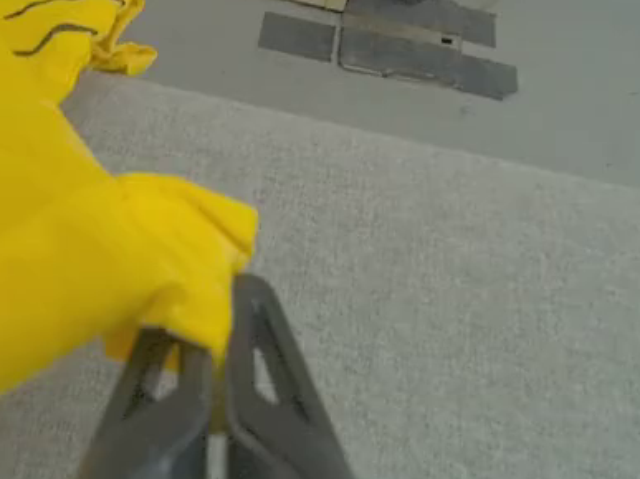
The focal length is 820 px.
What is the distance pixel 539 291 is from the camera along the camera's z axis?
261 millimetres

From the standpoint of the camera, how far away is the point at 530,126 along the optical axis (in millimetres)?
799

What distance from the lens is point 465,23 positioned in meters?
0.85

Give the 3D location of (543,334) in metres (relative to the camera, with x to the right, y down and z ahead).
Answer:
(0.064, 0.027, 0.250)

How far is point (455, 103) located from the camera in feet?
2.61

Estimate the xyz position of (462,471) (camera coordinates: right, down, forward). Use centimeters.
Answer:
(3.6, 5.9, 21.9)

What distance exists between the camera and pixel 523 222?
0.917 feet

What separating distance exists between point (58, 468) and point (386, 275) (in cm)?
11.0

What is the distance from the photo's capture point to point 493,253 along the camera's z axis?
0.874ft

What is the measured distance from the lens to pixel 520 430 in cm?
23.0

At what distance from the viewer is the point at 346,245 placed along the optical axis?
25.3cm

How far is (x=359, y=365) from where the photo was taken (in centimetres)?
22.8

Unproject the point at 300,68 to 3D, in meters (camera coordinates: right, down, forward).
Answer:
(-0.018, -0.162, 0.778)
